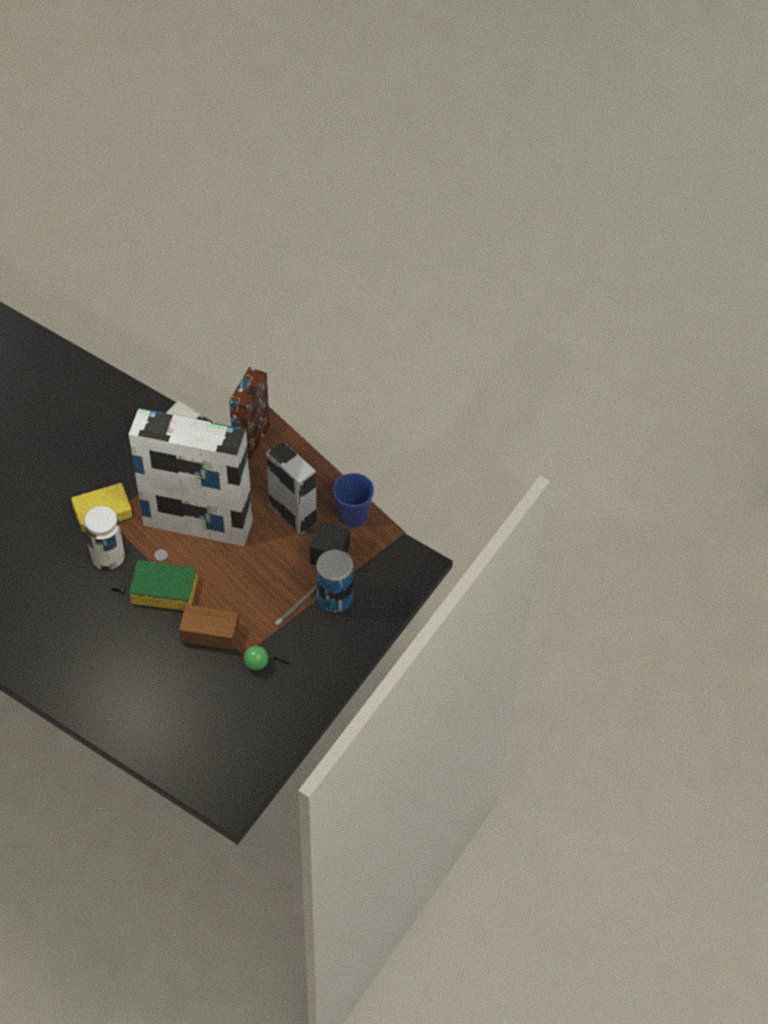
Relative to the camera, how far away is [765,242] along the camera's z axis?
17.136 feet

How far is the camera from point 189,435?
10.958ft

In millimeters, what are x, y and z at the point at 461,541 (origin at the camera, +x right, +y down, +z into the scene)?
(192, 73, 4658)

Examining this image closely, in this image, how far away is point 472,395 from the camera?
490.9cm

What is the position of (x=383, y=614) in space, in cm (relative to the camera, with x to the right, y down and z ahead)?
(-0.1, 19.1, 349.3)

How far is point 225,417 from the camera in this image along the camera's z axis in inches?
191.14

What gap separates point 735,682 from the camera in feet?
14.609

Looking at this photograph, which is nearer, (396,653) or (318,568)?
(318,568)

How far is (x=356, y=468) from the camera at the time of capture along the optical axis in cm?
477.4

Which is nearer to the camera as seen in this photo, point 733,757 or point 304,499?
point 304,499

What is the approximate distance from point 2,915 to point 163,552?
105.7cm

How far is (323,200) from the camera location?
207.83 inches

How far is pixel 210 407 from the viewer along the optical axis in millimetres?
4872

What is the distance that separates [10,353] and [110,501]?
0.454 m

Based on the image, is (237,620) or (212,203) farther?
(212,203)

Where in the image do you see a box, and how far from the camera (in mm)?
(251, 407), 3563 mm

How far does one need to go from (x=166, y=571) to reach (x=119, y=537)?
0.107 metres

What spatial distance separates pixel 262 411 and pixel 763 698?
1.519 m
